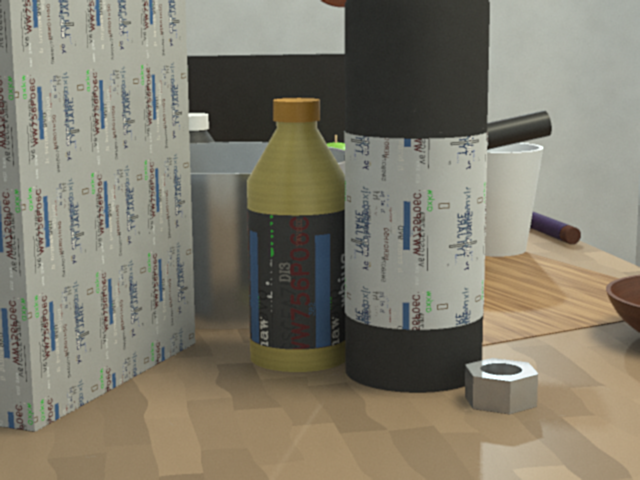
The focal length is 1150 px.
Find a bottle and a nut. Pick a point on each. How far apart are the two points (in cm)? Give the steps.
Bottle: at (296, 246), depth ≈ 72.5 cm
Nut: at (501, 386), depth ≈ 66.3 cm
Difference across the image ≈ 14.4 cm
Depth difference = 72.5 - 66.3 = 6.2 cm
Distance = sqrt(difference across the image^2 + depth difference^2) = sqrt(14.4^2 + 6.2^2) = 15.7 cm
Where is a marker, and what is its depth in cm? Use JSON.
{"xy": [555, 228], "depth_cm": 115.5}
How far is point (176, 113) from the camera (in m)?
0.76
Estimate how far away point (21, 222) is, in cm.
61.8
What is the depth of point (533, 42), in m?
3.85
